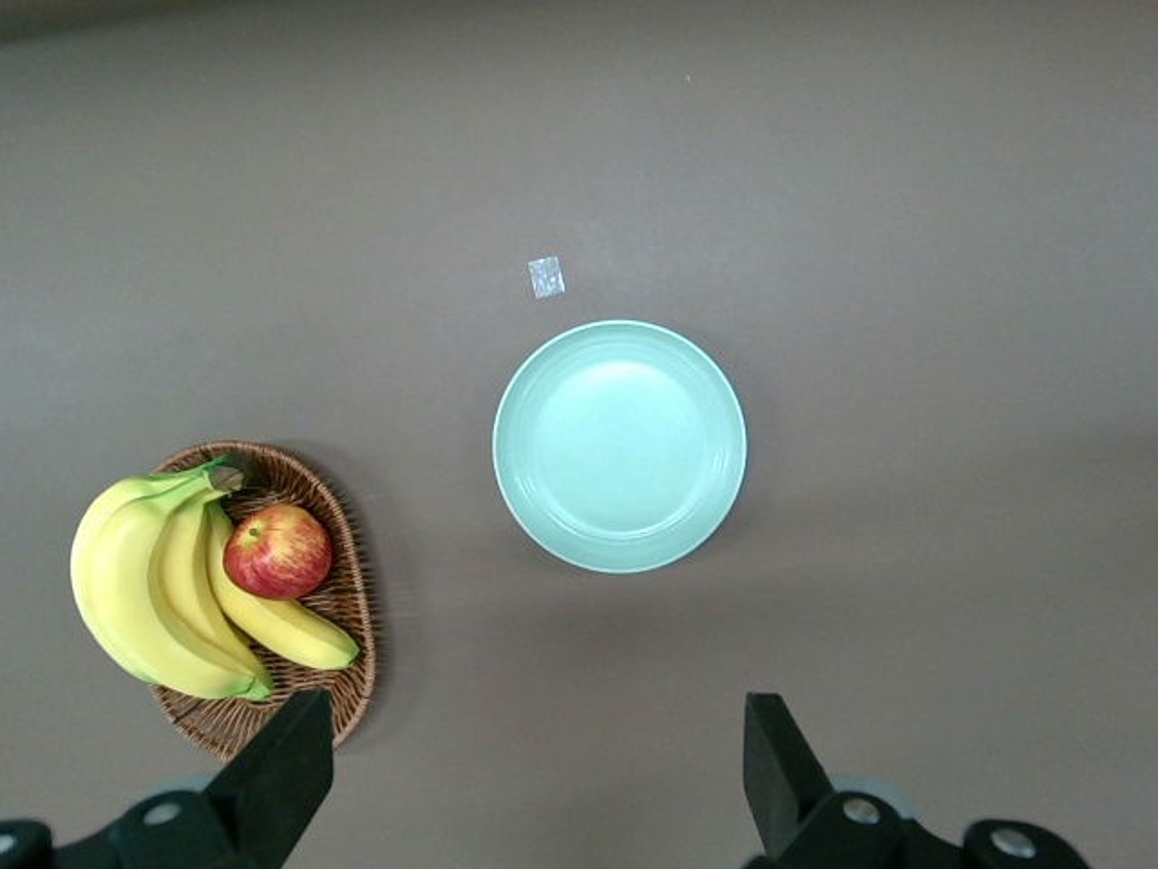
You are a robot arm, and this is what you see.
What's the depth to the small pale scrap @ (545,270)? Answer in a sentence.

Seen from the camera, the small pale scrap @ (545,270) lies at a depth of 56.2 centimeters.

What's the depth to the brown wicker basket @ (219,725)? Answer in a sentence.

Seen from the camera, the brown wicker basket @ (219,725) lies at a depth of 60.3 centimeters.

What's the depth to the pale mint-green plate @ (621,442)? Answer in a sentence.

Seen from the camera, the pale mint-green plate @ (621,442) lies at a depth of 56.5 centimeters.

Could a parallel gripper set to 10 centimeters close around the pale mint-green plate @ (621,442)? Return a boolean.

false

